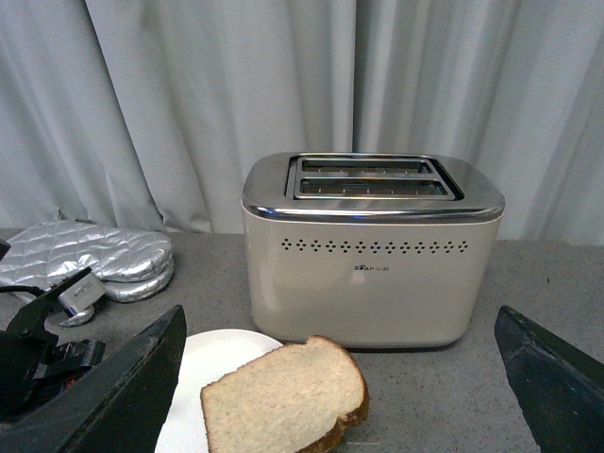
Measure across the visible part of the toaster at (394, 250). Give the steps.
True span ≈ 23.7 cm
Endpoints: (247, 249), (491, 252)
Apparent span = √((491 − 247)² + (252 − 249)²) = 244 px
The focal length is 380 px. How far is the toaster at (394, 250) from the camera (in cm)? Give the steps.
Distance = focal length × true span ÷ apparent span = 380 × 23.7 ÷ 244 = 36.9 cm
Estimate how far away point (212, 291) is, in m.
0.52
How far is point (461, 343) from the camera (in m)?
0.44
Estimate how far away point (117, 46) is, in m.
0.47
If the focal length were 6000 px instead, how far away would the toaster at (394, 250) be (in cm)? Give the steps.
Distance = focal length × true span ÷ apparent span = 6000 × 23.7 ÷ 244 = 582.8 cm
